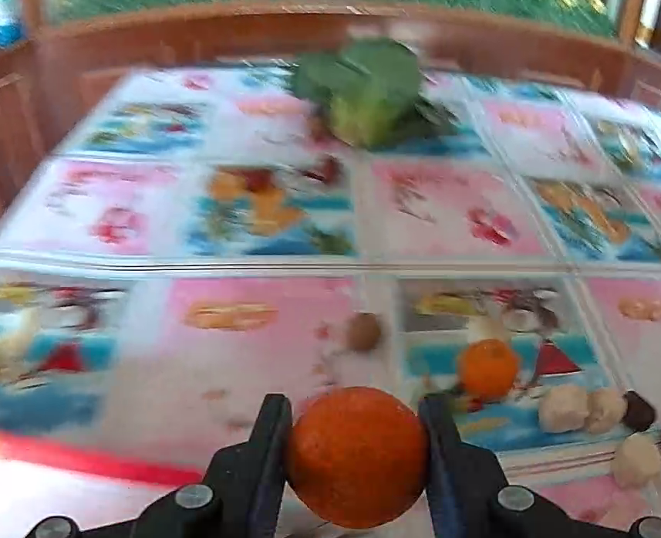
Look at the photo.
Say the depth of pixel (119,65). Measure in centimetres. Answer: roughly 114.9 centimetres
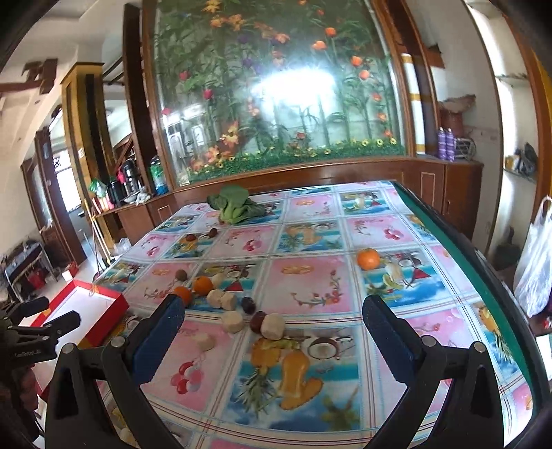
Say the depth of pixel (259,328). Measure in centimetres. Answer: roughly 23.6 centimetres
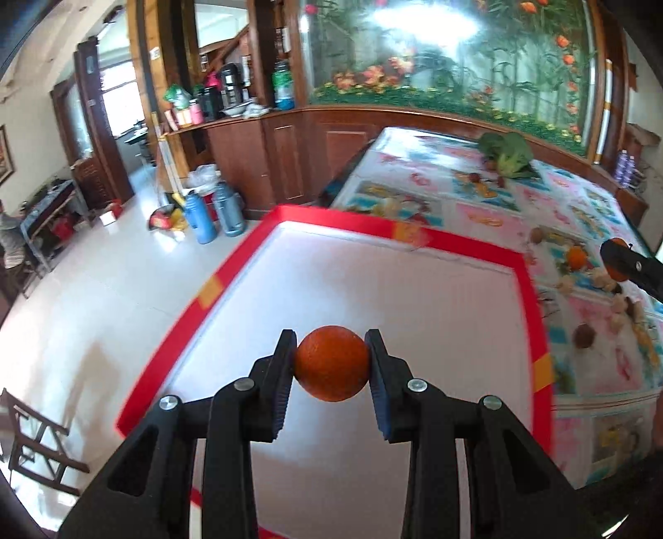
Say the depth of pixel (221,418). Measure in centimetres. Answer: roughly 6.0 centimetres
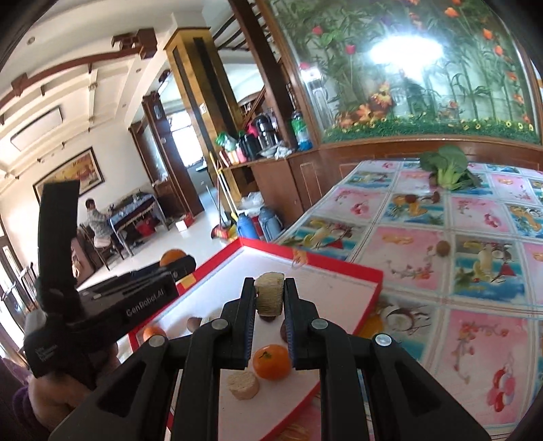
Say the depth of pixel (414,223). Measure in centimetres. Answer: roughly 30.1 centimetres
